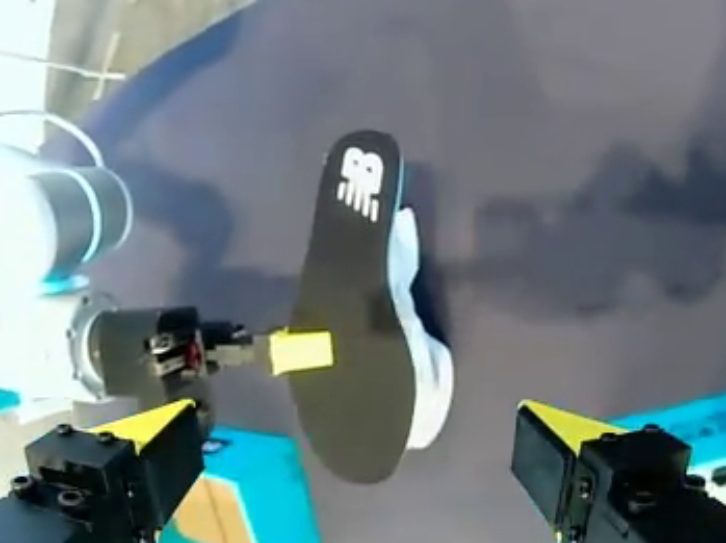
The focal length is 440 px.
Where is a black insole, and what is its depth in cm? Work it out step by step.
Position in the image: (354, 404)
Opposite edges: (294, 306), (392, 306)
Apparent size = 392 - 294 = 98 px
True size ≈ 6.8 cm
Distance from the camera = focal length · true size / apparent size = 440 · 6.8 / 98 = 30.5 cm
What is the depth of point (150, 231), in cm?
69.0
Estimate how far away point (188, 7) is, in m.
1.656
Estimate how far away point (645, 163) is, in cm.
40.0
